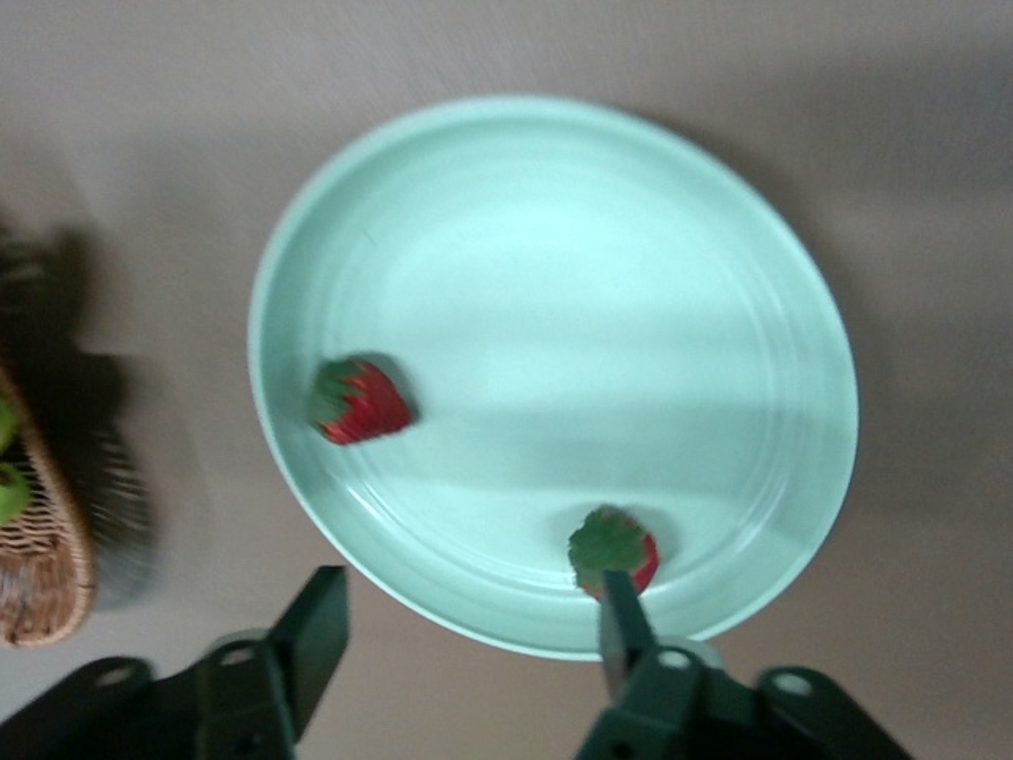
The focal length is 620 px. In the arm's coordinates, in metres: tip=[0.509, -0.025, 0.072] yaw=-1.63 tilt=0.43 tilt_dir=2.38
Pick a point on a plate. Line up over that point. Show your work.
Plate: at (607, 328)
Spot straight below the gripper: (539, 475)
Error right in the image: about 0.024 m
Error up in the image: about 0.059 m
Image right, in the arm's axes = (cos(yaw), sin(yaw)) = (cos(-1.63), sin(-1.63)) = (-0.059, -0.998)
Image up, in the arm's axes = (-sin(yaw), cos(yaw)) = (0.998, -0.059)
Move = error right * image right + error up * image up = 0.024 * (-0.059, -0.998) + 0.059 * (0.998, -0.059) = (0.057, -0.027) m
Goal = tip + move = (0.509, -0.025) + (0.057, -0.027) = (0.566, -0.052) m
Length of the move = sqrt(0.057^2 + (-0.027)^2) = 0.063 m
Lined up to begin with (within 0.02 m)? 0.063 >= 0.02, so no
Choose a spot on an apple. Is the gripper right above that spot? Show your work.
Apple: at (16, 491)
Spot straight below the gripper: (539, 475)
Error right in the image: about -0.233 m
Error up in the image: about -0.026 m
Image right, in the arm's axes = (cos(yaw), sin(yaw)) = (cos(-1.63), sin(-1.63)) = (-0.059, -0.998)
Image up, in the arm's axes = (-sin(yaw), cos(yaw)) = (0.998, -0.059)
Move = error right * image right + error up * image up = -0.233 * (-0.059, -0.998) + (-0.026) * (0.998, -0.059) = (-0.012, 0.234) m
Goal = tip + move = (0.509, -0.025) + (-0.012, 0.234) = (0.497, 0.209) m
Length of the move = sqrt((-0.012)^2 + 0.234^2) = 0.234 m
Lined up (within 0.02 m)? 0.234 >= 0.02, so no
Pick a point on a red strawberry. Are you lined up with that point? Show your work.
Red strawberry: at (356, 404)
Spot straight below the gripper: (539, 475)
Error right in the image: about -0.060 m
Error up in the image: about 0.032 m
Image right, in the arm's axes = (cos(yaw), sin(yaw)) = (cos(-1.63), sin(-1.63)) = (-0.059, -0.998)
Image up, in the arm's axes = (-sin(yaw), cos(yaw)) = (0.998, -0.059)
Move = error right * image right + error up * image up = -0.060 * (-0.059, -0.998) + 0.032 * (0.998, -0.059) = (0.035, 0.058) m
Goal = tip + move = (0.509, -0.025) + (0.035, 0.058) = (0.544, 0.033) m
Length of the move = sqrt(0.035^2 + 0.058^2) = 0.068 m
Lined up (within 0.02 m)? 0.068 >= 0.02, so no
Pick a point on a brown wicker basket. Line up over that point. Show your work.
Brown wicker basket: at (48, 558)
Spot straight below the gripper: (539, 475)
Error right in the image: about -0.287 m
Error up in the image: about -0.100 m
Image right, in the arm's axes = (cos(yaw), sin(yaw)) = (cos(-1.63), sin(-1.63)) = (-0.059, -0.998)
Image up, in the arm's axes = (-sin(yaw), cos(yaw)) = (0.998, -0.059)
Move = error right * image right + error up * image up = -0.287 * (-0.059, -0.998) + (-0.100) * (0.998, -0.059) = (-0.083, 0.292) m
Goal = tip + move = (0.509, -0.025) + (-0.083, 0.292) = (0.426, 0.267) m
Length of the move = sqrt((-0.083)^2 + 0.292^2) = 0.304 m
Lined up to begin with (within 0.02 m)? 0.304 >= 0.02, so no
